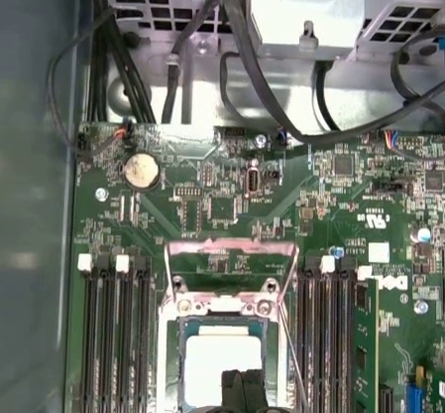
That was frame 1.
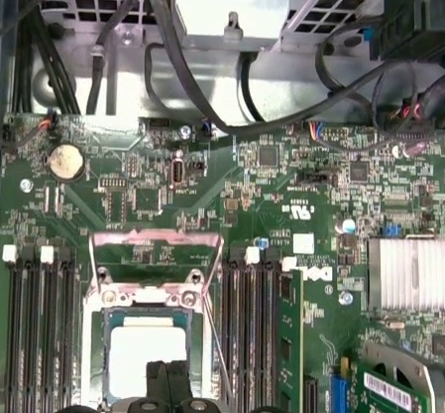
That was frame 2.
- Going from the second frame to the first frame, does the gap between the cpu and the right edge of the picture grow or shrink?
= shrink
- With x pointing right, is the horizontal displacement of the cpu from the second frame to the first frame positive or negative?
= positive
